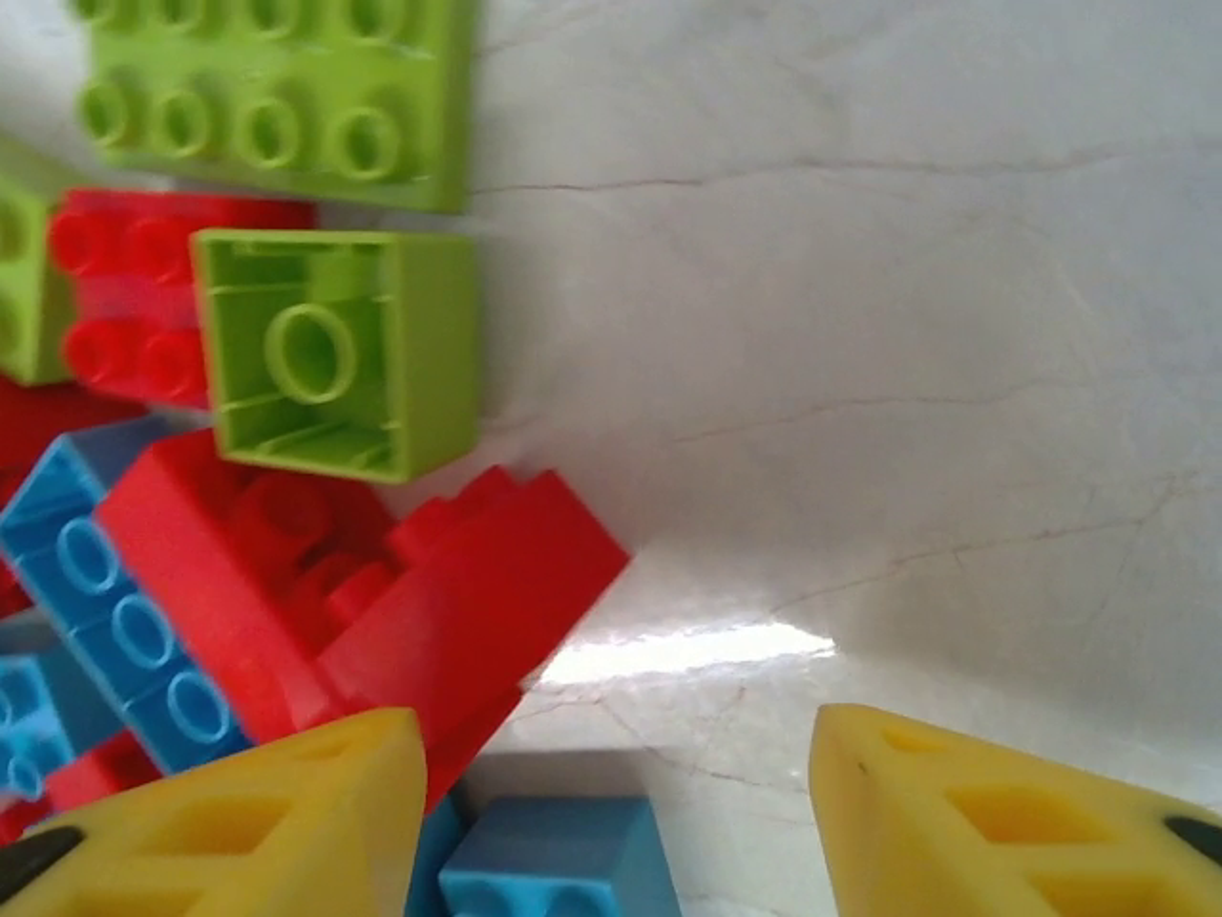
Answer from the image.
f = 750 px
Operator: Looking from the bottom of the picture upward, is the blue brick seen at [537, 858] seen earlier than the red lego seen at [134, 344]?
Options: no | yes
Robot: yes
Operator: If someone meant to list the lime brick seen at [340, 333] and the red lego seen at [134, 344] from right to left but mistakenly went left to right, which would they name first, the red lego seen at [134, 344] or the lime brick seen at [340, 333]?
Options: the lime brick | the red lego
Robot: the red lego
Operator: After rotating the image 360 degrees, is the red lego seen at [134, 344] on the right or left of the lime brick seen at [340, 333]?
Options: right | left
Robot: left
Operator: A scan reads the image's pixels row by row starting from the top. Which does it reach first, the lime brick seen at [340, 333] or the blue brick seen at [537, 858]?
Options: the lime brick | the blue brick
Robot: the lime brick
